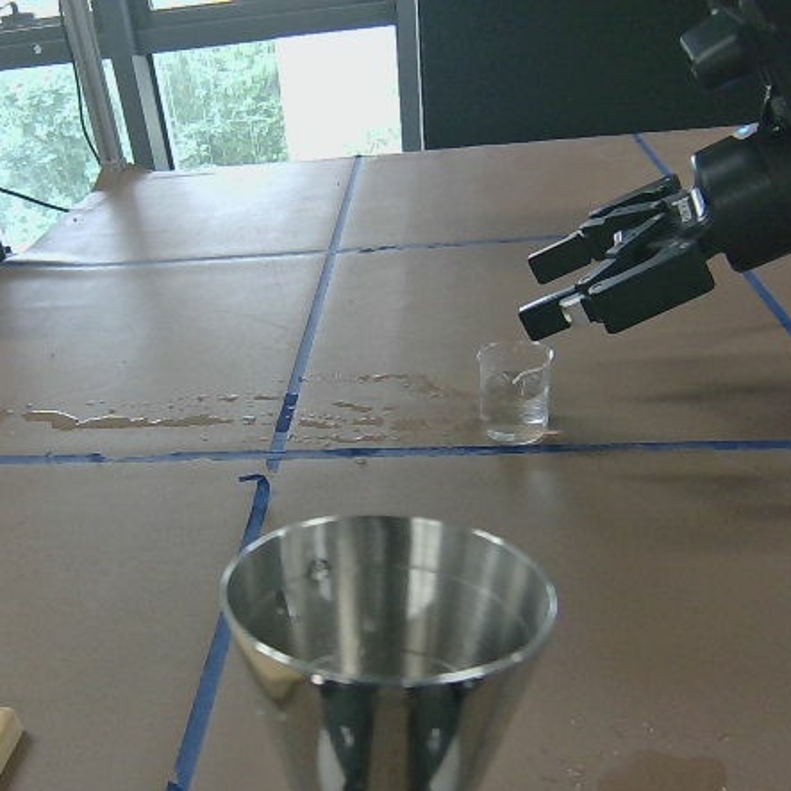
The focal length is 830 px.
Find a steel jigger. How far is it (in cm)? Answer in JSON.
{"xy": [411, 722], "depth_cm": 18.2}
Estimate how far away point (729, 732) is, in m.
0.368
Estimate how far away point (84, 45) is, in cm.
118.1
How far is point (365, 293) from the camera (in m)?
0.824
